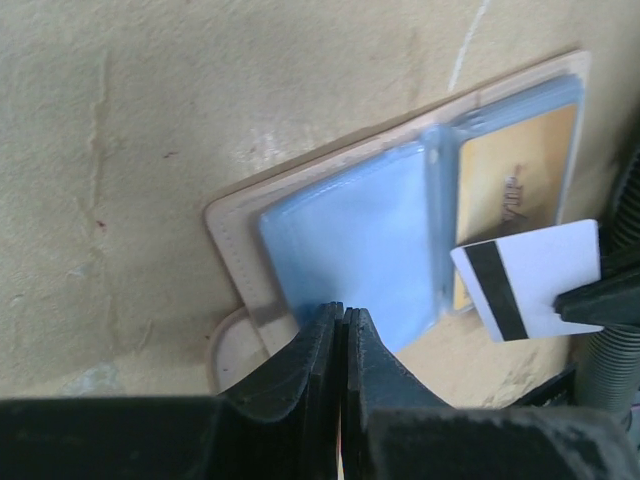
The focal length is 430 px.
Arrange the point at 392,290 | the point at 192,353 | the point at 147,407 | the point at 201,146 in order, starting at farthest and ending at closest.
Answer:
the point at 392,290 > the point at 192,353 > the point at 201,146 > the point at 147,407

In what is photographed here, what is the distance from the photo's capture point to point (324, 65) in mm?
120

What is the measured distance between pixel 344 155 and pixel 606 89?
142mm

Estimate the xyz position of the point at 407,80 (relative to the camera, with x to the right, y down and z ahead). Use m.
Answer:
(0.028, -0.051, 0.135)

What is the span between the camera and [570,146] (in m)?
0.17

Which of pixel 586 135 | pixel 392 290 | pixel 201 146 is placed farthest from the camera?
pixel 586 135

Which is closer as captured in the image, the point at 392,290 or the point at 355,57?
the point at 355,57

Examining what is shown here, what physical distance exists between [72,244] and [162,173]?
0.03 metres

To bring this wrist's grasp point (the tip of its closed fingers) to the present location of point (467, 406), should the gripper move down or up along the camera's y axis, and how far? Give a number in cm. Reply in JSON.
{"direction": "down", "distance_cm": 9.1}

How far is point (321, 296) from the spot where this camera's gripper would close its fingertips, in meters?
0.01

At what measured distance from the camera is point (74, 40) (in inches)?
3.68

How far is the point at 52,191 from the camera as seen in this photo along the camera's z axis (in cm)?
10.6

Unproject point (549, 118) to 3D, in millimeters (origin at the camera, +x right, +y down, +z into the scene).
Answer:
(86, -46, 153)

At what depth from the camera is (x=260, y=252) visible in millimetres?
141

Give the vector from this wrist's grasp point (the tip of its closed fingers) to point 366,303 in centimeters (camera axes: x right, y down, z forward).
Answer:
(0.9, 0.0, 2.0)

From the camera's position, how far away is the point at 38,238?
0.11 metres

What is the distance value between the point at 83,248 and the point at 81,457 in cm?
9.5

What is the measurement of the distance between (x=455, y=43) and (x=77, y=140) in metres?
0.11

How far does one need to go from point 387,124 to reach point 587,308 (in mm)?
120

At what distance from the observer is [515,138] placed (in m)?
0.15

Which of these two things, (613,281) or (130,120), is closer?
(130,120)

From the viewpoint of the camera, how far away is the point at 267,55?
0.368 feet

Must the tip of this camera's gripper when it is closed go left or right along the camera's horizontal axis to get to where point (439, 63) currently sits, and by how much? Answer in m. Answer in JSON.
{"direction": "right", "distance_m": 0.030}

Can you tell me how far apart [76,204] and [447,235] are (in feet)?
0.41

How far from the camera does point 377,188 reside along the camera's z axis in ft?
0.47

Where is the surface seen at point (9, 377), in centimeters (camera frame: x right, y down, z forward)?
(-8.2, 3.7, 12.4)
